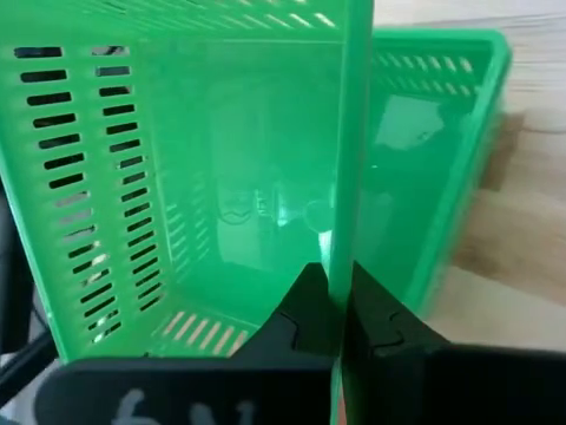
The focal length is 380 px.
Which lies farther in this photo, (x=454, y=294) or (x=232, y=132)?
(x=454, y=294)

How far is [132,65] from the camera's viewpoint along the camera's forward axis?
0.171m

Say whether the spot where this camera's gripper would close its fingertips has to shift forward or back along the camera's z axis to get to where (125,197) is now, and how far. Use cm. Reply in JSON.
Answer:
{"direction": "forward", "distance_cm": 6.9}

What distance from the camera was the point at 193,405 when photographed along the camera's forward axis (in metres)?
0.034

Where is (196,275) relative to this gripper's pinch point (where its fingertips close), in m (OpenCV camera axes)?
(-0.057, 0.015, 0.097)

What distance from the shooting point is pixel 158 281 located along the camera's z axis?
0.658 ft

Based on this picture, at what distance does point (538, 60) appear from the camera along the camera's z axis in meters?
0.183

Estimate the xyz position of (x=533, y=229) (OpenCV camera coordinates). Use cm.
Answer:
(12.0, 0.8, 18.2)

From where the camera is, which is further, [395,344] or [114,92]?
[114,92]

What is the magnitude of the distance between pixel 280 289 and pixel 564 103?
6.26 inches

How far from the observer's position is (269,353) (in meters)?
0.059

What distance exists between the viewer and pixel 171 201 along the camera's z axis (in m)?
0.195

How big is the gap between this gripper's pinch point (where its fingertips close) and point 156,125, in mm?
119

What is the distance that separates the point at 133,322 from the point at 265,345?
0.496ft

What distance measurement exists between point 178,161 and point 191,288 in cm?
7.1

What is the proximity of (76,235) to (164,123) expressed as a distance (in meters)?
0.064

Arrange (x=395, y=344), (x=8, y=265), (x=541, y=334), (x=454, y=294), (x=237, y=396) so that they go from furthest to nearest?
1. (x=8, y=265)
2. (x=454, y=294)
3. (x=541, y=334)
4. (x=395, y=344)
5. (x=237, y=396)

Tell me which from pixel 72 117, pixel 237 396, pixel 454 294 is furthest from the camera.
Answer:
pixel 454 294

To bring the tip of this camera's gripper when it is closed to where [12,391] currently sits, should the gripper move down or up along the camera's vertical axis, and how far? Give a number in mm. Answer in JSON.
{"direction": "down", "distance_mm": 123}

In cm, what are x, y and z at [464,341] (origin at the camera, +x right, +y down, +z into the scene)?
(9.6, 6.9, 20.2)

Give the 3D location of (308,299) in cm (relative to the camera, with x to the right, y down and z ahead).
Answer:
(0.5, 1.8, 8.0)

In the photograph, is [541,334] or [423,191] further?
[423,191]

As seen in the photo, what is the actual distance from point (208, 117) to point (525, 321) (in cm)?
17.9

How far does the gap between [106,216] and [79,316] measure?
45 mm

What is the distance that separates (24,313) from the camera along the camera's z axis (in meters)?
0.641

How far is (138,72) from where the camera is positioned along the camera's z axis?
0.174 metres

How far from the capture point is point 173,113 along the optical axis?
179 mm
